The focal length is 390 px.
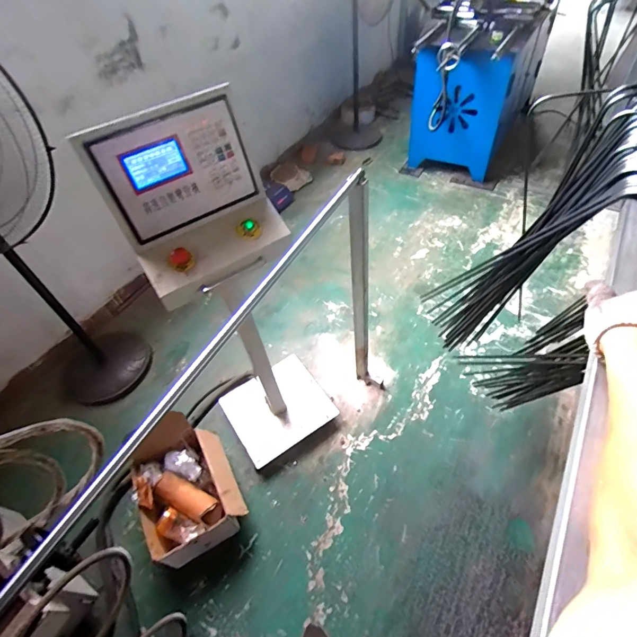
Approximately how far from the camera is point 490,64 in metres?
2.120

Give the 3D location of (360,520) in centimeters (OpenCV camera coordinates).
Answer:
(15.6, 74.8, 142.8)

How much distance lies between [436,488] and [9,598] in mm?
1340

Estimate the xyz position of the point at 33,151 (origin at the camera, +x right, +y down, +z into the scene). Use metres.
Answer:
(-0.918, -0.538, 1.243)

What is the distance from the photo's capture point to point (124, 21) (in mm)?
1493

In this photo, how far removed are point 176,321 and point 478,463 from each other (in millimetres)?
1605

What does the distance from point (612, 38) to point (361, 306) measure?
1.514m

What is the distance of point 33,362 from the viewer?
1.893m

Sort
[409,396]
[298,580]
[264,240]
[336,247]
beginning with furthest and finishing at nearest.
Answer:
[336,247]
[409,396]
[298,580]
[264,240]

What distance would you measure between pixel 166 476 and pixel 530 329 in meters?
1.729

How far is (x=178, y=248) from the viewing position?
0.916 m

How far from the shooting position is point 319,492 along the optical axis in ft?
4.874

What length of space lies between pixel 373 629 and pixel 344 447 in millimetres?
590

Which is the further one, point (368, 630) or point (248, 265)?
point (368, 630)

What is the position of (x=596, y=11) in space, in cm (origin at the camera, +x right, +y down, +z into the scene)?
(111.3, -122.9, 154.6)

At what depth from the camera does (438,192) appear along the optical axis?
263.3 centimetres

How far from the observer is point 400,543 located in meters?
1.374

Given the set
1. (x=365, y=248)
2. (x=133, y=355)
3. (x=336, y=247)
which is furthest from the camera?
(x=336, y=247)

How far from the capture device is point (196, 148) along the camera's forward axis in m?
0.885

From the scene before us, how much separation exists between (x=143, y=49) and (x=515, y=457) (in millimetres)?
2300

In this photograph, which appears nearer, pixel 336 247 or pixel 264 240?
pixel 264 240

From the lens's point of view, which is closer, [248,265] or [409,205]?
[248,265]

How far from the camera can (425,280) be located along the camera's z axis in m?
2.133
